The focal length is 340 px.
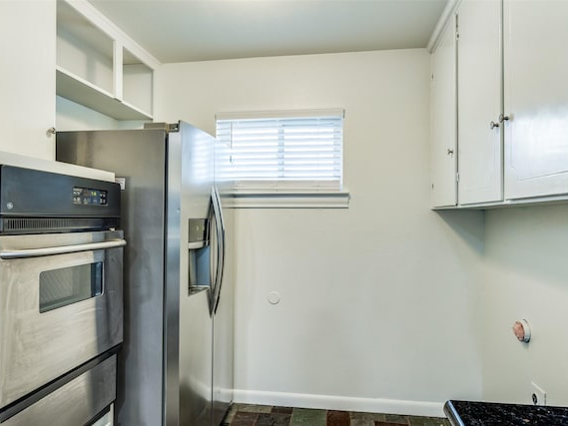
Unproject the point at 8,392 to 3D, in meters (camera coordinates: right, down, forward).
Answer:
(-0.76, 0.50, 0.97)

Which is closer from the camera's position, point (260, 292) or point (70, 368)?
point (70, 368)

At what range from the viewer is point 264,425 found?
2.15m

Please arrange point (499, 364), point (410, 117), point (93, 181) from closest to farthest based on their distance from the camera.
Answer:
point (93, 181)
point (499, 364)
point (410, 117)

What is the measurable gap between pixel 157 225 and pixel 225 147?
32.1 inches

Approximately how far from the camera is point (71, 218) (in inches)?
48.3

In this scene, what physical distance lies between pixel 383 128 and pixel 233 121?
3.51ft

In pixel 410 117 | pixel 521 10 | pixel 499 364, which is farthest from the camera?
pixel 410 117

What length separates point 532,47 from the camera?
3.35 feet

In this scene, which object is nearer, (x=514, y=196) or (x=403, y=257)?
(x=514, y=196)

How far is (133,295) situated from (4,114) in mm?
881

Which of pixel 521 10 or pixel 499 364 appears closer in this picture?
pixel 521 10

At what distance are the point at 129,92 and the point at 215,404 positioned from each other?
2.22 meters

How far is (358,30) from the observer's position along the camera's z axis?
2060 millimetres

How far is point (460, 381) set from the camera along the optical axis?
7.30 feet

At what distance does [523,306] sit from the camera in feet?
5.46

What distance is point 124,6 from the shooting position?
186cm

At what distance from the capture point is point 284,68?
242 centimetres

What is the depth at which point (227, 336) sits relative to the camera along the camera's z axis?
7.43 feet

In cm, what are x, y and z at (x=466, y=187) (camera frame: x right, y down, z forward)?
(87, -12, 160)

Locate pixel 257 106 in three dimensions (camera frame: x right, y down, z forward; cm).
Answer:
(-19, -77, 246)

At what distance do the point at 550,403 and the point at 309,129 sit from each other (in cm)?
197

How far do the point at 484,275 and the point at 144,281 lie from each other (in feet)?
6.57
